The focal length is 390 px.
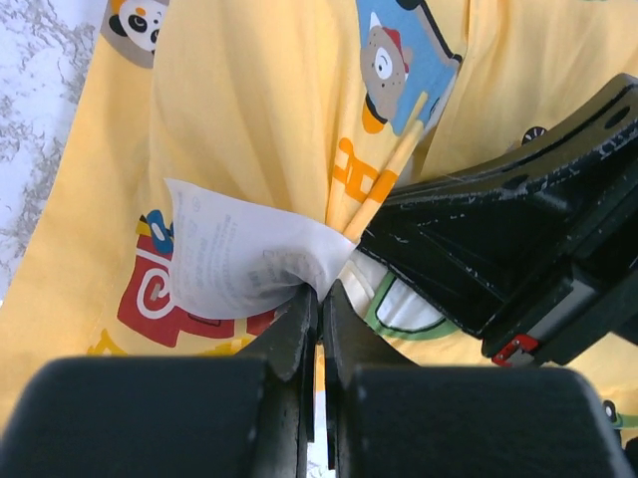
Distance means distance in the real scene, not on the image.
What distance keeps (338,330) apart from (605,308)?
89 millimetres

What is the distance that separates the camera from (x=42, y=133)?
177mm

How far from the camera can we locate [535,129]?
0.579ft

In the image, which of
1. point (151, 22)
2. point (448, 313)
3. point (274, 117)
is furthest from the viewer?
point (151, 22)

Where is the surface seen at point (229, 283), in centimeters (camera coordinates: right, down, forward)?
(-3.1, 1.4, 13.0)

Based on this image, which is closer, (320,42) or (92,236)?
(320,42)

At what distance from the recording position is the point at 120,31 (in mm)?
180

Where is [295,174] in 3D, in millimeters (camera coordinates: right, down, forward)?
(-9, -20, 117)

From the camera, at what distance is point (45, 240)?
0.170 m

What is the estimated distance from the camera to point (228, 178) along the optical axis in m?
0.128

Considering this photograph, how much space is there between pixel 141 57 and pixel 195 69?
0.079 m

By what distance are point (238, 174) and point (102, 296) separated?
0.100 metres

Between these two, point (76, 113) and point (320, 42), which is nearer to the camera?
point (320, 42)

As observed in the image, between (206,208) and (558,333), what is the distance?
12.5 centimetres

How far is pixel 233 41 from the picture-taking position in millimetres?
115

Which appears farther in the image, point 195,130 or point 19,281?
point 19,281

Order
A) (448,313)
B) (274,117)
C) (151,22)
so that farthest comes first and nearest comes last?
(151,22)
(448,313)
(274,117)

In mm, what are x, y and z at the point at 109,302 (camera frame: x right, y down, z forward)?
(-97, 28, 175)

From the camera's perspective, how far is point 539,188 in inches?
4.87

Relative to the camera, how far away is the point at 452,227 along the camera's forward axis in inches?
6.06

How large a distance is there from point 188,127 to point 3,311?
0.116 meters

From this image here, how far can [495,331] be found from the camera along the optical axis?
15.0 centimetres

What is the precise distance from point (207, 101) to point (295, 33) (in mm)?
35
